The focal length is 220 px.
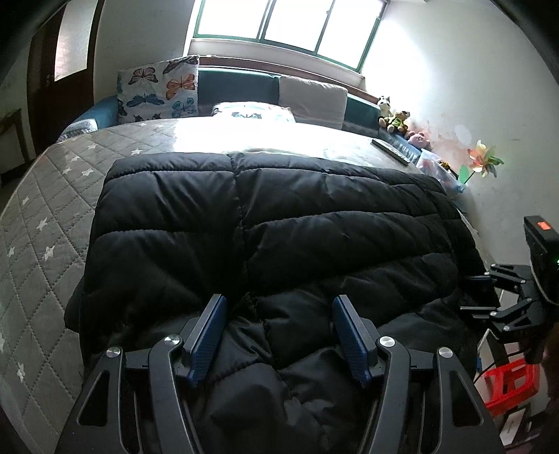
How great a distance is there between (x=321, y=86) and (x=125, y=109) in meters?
1.536

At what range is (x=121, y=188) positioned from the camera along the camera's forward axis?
0.412 feet

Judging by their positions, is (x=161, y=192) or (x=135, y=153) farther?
(x=135, y=153)

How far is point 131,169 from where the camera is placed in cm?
13.8

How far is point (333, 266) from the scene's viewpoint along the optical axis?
161 mm

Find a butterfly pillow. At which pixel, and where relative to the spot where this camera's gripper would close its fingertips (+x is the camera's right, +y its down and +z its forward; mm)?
(157, 91), offset (-837, -1078, 912)

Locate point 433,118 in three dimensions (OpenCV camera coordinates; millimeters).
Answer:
(1601, -1274, 1522)

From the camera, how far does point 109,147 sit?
0.345 m

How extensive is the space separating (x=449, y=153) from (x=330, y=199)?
226.9 cm

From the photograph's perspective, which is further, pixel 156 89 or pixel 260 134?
pixel 156 89

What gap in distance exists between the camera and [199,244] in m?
0.147

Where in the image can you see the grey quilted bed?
[45,217]

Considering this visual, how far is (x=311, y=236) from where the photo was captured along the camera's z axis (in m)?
0.163

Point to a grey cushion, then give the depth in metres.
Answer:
[311, 101], 1.481 metres

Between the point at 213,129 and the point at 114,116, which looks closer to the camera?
the point at 213,129

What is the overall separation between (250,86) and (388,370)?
5.887 ft

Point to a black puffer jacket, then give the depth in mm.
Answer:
(280, 217), 166 mm

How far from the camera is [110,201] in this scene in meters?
0.119

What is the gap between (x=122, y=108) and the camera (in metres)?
0.987

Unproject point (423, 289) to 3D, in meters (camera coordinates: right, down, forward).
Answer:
(0.129, 0.042, 0.157)

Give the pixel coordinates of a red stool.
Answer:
(510, 384)

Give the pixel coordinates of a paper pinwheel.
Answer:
[484,162]
